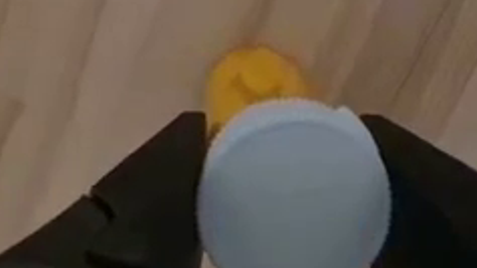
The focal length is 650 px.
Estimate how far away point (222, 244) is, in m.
0.08
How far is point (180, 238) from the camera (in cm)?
7.9
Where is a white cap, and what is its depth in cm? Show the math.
Position in the image: (294, 200)
Edges: (198, 200), (389, 200)
Span in pixels = 389 - 198 = 191 px
True span ≈ 2.4 cm
Distance = focal length * true span / span in pixels = 650 * 2.4 / 191 = 8.2 cm
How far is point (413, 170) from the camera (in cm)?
8.3
